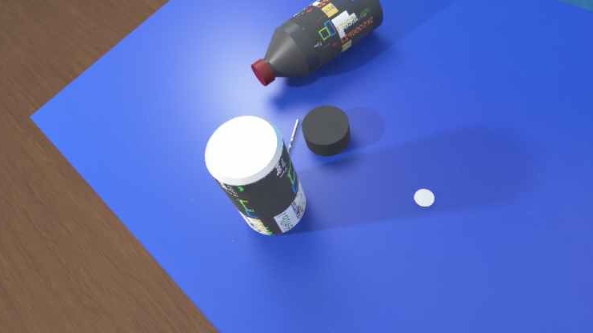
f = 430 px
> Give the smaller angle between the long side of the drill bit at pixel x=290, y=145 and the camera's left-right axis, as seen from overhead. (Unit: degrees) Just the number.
75
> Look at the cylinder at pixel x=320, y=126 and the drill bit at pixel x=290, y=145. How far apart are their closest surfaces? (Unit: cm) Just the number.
1.1
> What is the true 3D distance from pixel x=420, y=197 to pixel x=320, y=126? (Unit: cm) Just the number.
12.3
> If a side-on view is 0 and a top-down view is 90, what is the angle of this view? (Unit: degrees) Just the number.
60
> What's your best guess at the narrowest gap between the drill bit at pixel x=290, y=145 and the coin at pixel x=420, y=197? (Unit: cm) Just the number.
13.6
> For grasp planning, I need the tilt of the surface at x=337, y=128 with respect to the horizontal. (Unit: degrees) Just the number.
0
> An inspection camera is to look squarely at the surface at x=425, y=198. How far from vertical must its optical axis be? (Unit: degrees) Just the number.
0
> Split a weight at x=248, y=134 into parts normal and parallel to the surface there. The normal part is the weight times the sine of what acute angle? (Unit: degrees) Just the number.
90
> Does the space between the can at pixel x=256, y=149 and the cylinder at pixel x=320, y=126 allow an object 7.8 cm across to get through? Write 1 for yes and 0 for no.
0
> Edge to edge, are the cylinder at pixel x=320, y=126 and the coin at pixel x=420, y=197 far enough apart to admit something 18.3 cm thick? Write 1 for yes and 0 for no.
0
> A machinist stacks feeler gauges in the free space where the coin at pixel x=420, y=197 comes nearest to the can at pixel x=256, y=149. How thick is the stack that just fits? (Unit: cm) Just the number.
10.5
